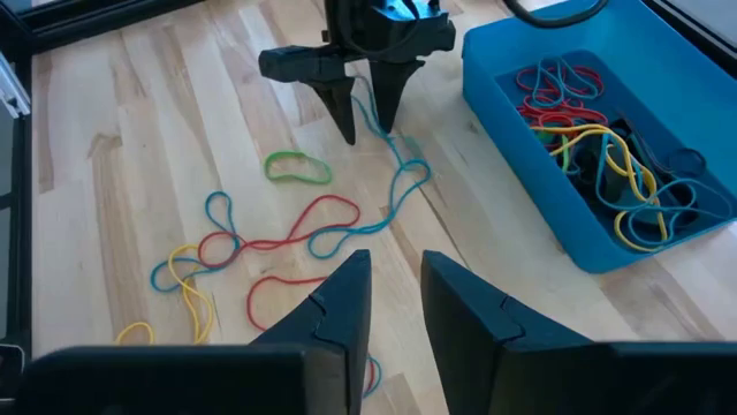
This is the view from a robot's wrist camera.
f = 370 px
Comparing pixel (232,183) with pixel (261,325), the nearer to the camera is pixel (261,325).
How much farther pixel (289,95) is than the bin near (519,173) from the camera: 8.3 centimetres.
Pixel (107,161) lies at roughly 40.0 centimetres from the camera.
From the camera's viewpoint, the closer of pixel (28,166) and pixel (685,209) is pixel (685,209).
